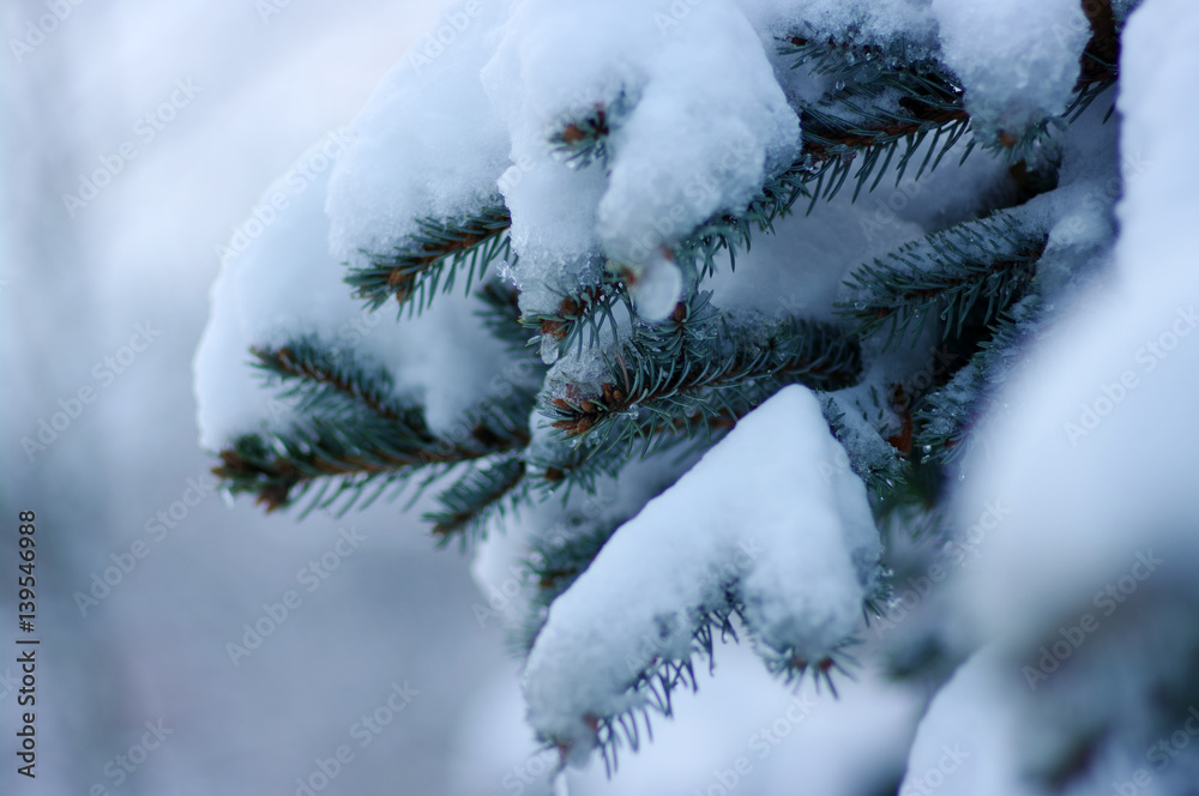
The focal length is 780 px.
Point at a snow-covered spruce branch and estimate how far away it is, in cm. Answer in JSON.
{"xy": [712, 579], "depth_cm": 27.7}
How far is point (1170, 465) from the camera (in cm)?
25.0
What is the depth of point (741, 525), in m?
0.28
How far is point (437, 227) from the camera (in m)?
0.33
